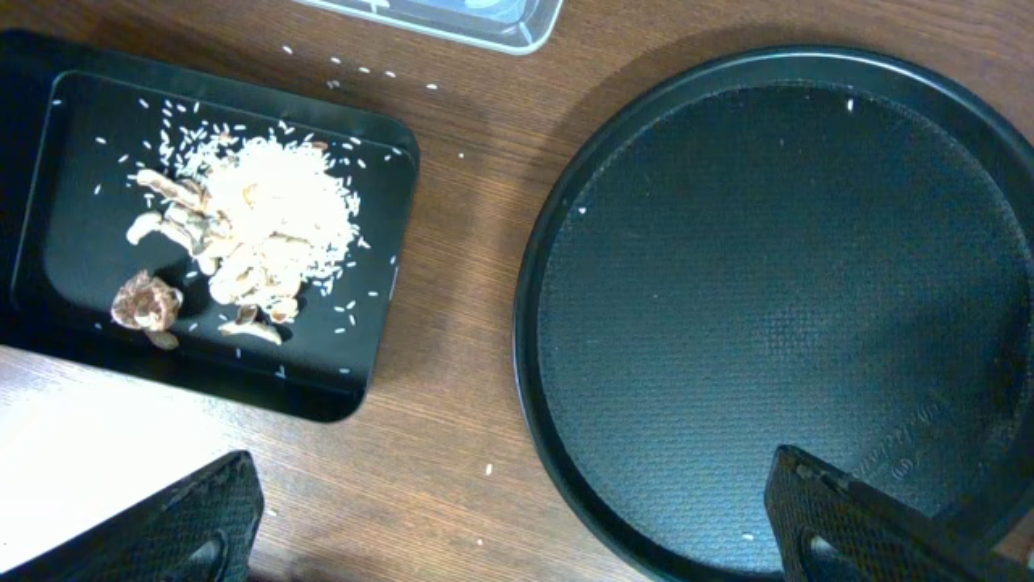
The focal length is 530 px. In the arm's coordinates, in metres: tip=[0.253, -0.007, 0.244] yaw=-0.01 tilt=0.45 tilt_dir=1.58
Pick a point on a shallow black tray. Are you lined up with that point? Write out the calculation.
Shallow black tray: pixel (73, 88)
Going straight down, the gripper lands at: (518, 341)
Offset right in the picture ≈ -0.299 m
Offset up in the picture ≈ 0.165 m
Picture right, in the arm's axes = (cos(yaw), sin(yaw)) = (cos(-0.01), sin(-0.01)) = (1.000, -0.010)
Picture up, in the arm's axes = (-sin(yaw), cos(yaw)) = (0.010, 1.000)
Move = offset right × picture right + offset up × picture up = -0.299 × (1.000, -0.010) + 0.165 × (0.010, 1.000) = (-0.297, 0.168) m
Target = tip + move = (0.253, -0.007) + (-0.297, 0.168) = (-0.044, 0.161) m
Distance to move = √((-0.297)² + 0.168²) = 0.341 m
Lined up (within 0.02 m)? 0.341 ≥ 0.02, so no
